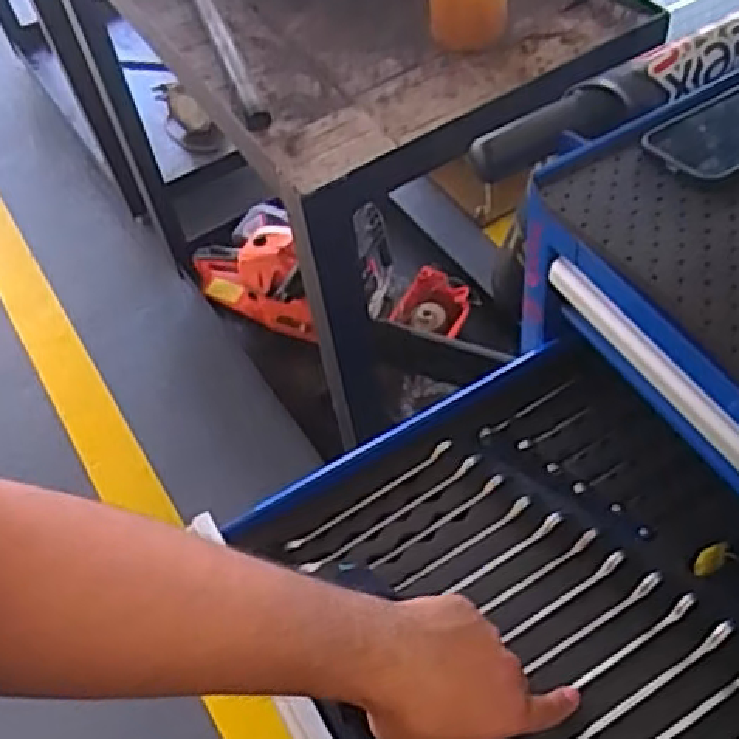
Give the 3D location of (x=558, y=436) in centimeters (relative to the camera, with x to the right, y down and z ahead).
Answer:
(14.9, 5.3, 69.2)

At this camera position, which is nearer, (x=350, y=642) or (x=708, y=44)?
(x=350, y=642)

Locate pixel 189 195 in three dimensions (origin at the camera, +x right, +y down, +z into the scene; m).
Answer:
(-0.410, -0.397, 2.069)

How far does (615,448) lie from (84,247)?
5.824 feet

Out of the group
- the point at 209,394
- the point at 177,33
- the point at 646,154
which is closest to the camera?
the point at 646,154

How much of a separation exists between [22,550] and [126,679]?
0.259 feet

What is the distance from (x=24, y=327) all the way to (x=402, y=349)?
0.870m

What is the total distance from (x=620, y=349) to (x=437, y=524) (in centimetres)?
18.6

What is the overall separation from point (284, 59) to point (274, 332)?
755 millimetres

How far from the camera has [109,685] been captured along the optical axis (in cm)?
40.1

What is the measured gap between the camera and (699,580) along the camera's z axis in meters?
0.609

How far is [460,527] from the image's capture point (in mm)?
655

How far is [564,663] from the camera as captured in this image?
1.924 feet

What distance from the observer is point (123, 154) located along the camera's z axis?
1.949m

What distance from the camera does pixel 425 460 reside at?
2.252 ft

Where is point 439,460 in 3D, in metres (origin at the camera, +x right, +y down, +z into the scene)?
(0.054, 0.071, 0.685)

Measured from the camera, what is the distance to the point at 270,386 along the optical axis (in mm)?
1767

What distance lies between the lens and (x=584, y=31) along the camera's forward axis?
0.979m

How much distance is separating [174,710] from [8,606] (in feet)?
3.384

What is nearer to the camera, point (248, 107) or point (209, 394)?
point (248, 107)

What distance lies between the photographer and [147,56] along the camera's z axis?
235.7 centimetres

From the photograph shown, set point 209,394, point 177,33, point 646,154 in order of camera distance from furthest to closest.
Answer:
1. point 209,394
2. point 177,33
3. point 646,154
